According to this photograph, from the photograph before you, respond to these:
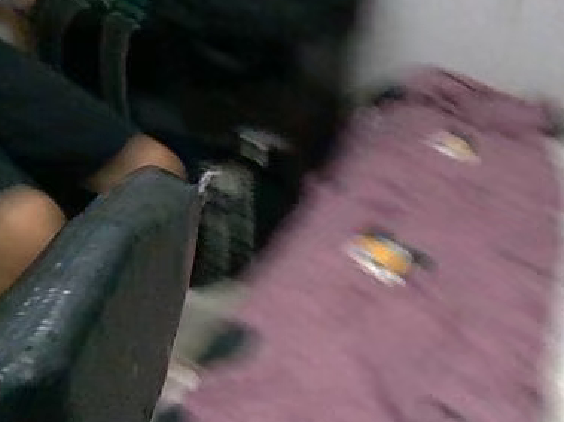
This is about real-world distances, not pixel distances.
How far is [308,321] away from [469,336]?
19.8cm

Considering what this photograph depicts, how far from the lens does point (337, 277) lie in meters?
0.867

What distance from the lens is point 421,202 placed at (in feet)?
3.505

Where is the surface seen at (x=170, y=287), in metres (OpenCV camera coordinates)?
(-0.016, 0.011, 0.091)

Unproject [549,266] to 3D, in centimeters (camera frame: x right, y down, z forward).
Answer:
(40.4, 8.5, 88.6)

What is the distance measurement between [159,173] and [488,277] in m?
0.825

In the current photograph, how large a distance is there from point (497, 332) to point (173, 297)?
71.4 centimetres

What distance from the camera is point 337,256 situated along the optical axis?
919 mm

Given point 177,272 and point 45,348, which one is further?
point 177,272

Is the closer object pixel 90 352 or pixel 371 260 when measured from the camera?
pixel 90 352

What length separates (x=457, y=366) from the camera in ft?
2.222

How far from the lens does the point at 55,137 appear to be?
38.99 inches

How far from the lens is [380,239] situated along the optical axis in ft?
3.143

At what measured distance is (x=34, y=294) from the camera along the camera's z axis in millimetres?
65

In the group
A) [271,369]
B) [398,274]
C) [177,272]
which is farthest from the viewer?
[398,274]

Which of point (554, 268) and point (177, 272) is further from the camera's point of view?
point (554, 268)

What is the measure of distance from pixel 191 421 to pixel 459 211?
0.599 m

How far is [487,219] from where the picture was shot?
1.008 m

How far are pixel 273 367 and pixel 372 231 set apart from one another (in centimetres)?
35.1

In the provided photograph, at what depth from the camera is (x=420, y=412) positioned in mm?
624

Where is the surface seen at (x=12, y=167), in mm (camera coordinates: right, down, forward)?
(-376, -64, 900)

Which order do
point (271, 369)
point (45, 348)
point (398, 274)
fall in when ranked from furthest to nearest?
1. point (398, 274)
2. point (271, 369)
3. point (45, 348)

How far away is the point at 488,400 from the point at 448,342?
104 millimetres
